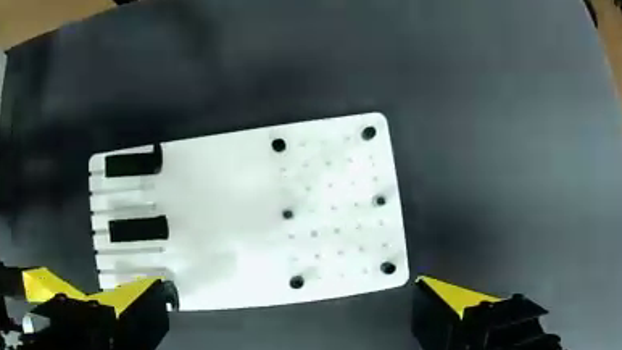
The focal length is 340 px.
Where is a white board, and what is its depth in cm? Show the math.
Pixel: (290, 225)
Edge pixels: (235, 133), (258, 306)
Span in the image = √((258 − 235)² + (306 − 133)²) = 175 px
Real span ≈ 15.7 cm
Depth = focal length × real span ÷ span in the image = 340 × 15.7 ÷ 175 = 30.5 cm
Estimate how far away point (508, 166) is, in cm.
30.5
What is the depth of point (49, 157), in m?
0.313
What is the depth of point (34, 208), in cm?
30.5
